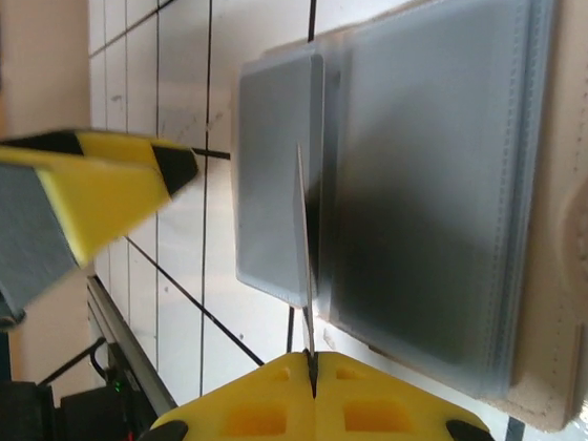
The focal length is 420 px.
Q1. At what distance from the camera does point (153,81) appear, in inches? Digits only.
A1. 13.0

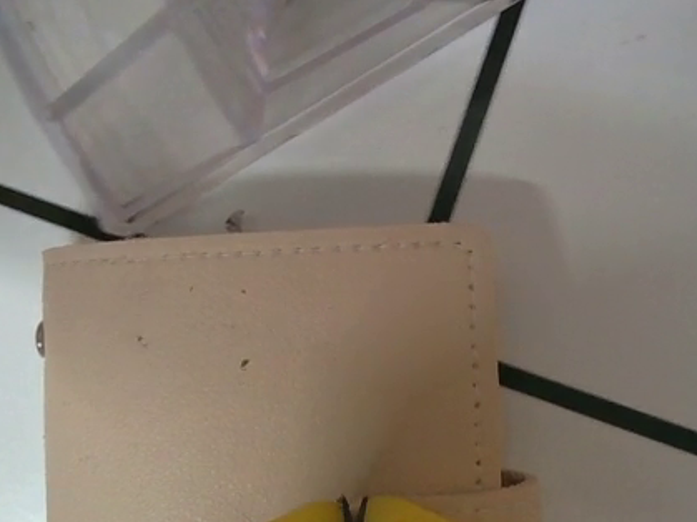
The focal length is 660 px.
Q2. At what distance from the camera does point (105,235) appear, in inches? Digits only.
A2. 5.0

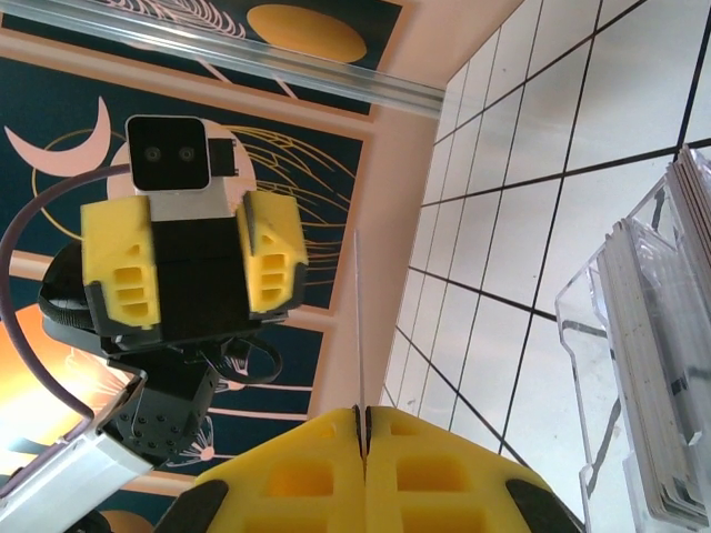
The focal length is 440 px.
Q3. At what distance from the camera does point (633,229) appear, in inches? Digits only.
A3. 5.8

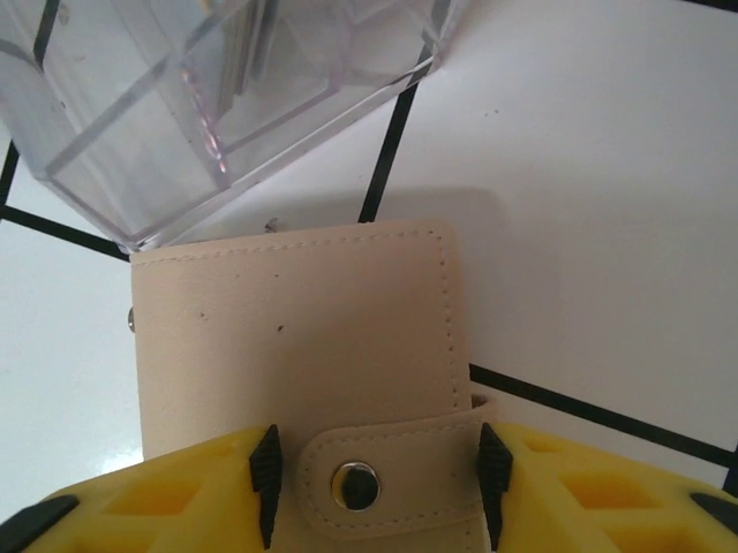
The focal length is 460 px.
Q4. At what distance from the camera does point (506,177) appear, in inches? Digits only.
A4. 4.3

